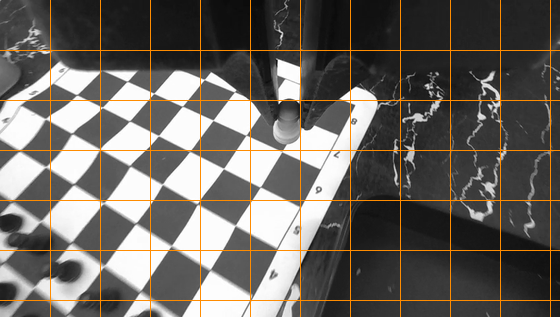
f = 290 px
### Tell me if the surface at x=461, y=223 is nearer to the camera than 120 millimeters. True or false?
False.

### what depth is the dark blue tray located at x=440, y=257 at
205 millimeters.

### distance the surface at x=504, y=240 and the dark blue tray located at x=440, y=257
49 millimeters.

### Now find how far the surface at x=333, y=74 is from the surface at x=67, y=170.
275 millimeters.

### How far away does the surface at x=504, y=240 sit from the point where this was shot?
165 millimeters.

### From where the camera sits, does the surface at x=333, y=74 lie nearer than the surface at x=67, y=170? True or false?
True.

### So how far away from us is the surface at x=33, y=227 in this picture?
232 millimeters.

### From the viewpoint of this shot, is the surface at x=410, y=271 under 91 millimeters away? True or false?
False.

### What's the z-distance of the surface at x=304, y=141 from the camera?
254 millimeters.

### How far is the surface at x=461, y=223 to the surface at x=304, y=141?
134 millimeters.

